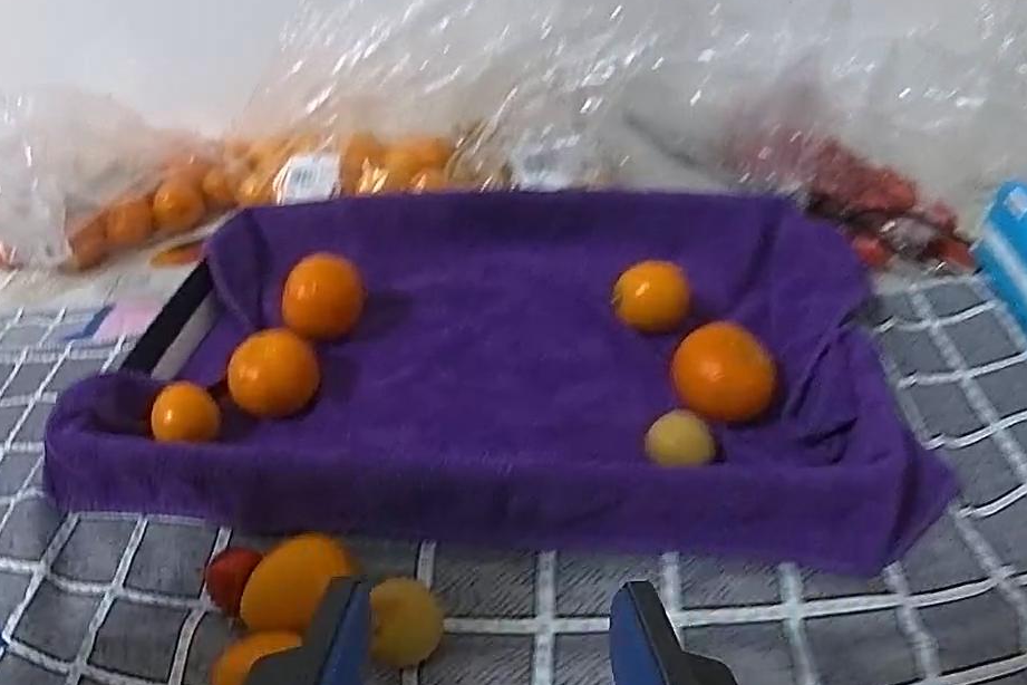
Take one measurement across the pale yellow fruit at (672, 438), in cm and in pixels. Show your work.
Real size ≈ 2.6 cm
Edge pixels: (643, 440), (712, 437)
Size in the image = √((712 − 643)² + (440 − 437)²) = 69 px
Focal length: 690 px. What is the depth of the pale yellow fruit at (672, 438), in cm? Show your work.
Depth = focal length × real size / size in the image = 690 × 2.6 / 69 = 26.0 cm
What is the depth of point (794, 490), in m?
0.207
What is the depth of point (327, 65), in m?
0.407
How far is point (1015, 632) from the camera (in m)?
0.176
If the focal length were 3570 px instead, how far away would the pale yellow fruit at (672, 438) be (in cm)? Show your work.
Depth = focal length × real size / size in the image = 3570 × 2.6 / 69 = 134.5 cm
